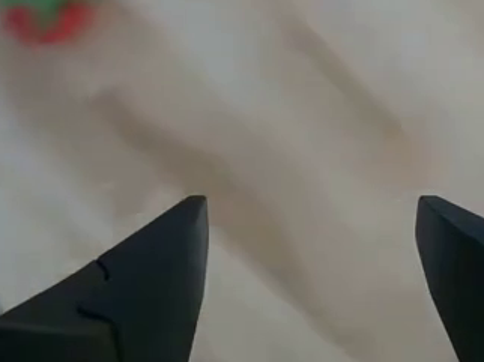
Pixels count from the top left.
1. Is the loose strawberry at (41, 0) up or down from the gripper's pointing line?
up
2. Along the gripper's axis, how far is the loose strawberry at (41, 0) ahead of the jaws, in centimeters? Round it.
8
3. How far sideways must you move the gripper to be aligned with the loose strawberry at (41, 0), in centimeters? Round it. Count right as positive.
-9
